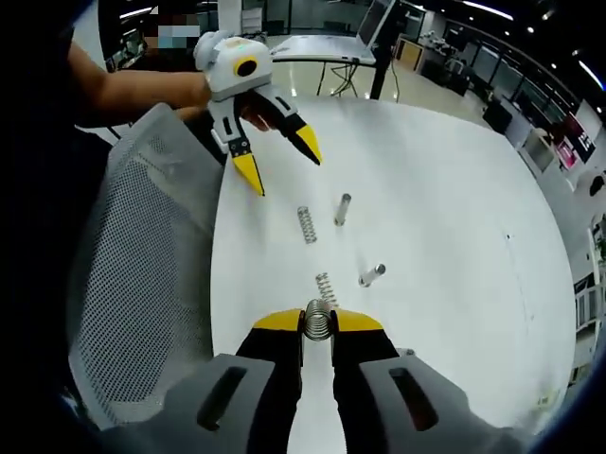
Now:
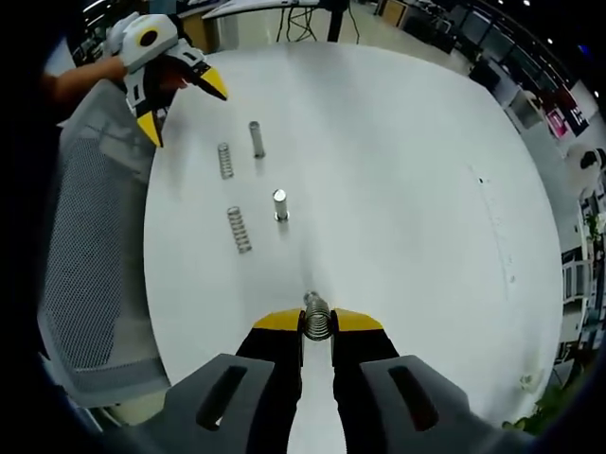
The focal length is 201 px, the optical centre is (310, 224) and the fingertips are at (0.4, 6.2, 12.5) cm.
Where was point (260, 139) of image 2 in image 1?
[346, 210]
